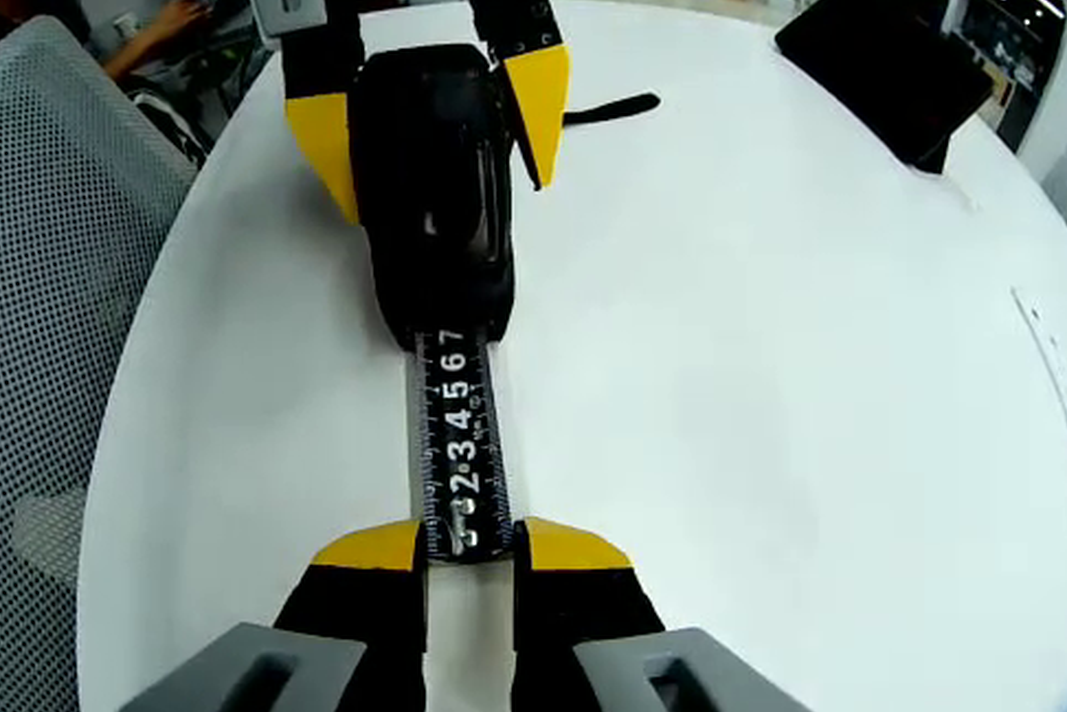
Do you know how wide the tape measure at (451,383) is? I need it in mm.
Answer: 23 millimetres
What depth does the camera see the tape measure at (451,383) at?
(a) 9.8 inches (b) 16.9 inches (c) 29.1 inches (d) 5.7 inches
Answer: (d) 5.7 inches
